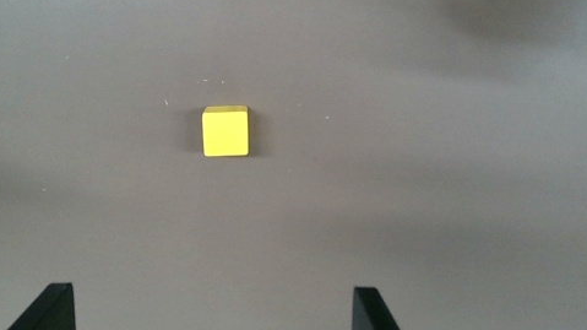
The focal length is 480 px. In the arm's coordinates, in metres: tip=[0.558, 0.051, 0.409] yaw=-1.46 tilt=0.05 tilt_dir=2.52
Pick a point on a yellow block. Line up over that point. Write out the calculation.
Yellow block: at (226, 131)
Where the gripper would land: (248, 129)
Error right in the picture ≈ -0.024 m
Error up in the picture ≈ -0.002 m
Picture right, in the arm's axes = (cos(yaw), sin(yaw)) = (cos(-1.46), sin(-1.46)) = (0.111, -0.994)
Picture up, in the arm's axes = (-sin(yaw), cos(yaw)) = (0.994, 0.111)
Move = error right · picture right + error up · picture up = -0.024 · (0.111, -0.994) + (-0.002) · (0.994, 0.111) = (-0.005, 0.024) m
New position = tip + move = (0.558, 0.051) + (-0.005, 0.024) = (0.553, 0.075) m
Length of the move = √((-0.005)² + 0.024²) = 0.025 m
Lined up already (within 0.02 m)? 0.025 ≥ 0.02, so no
